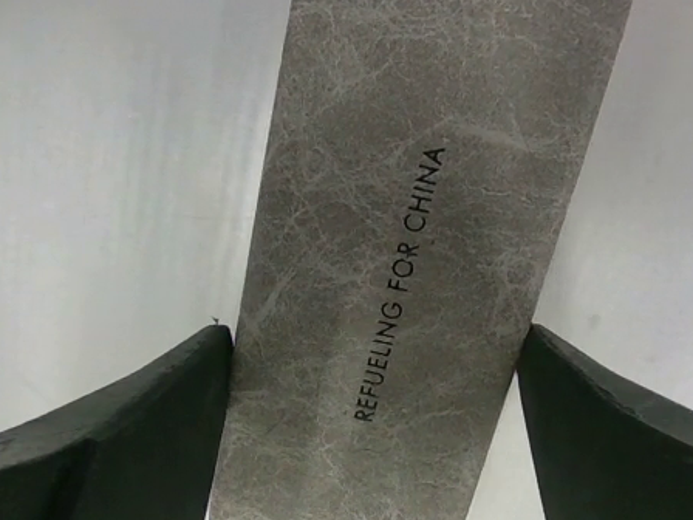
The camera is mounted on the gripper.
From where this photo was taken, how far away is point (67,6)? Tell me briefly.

About 165 mm.

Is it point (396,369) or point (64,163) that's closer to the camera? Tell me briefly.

Point (396,369) is closer to the camera.

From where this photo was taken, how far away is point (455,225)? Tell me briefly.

It's 130 mm away.

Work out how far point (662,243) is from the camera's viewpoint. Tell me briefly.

Roughly 155 mm.

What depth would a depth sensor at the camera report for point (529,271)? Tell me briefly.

Roughly 131 mm.

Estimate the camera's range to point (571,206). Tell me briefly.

It's roughly 157 mm from the lens.

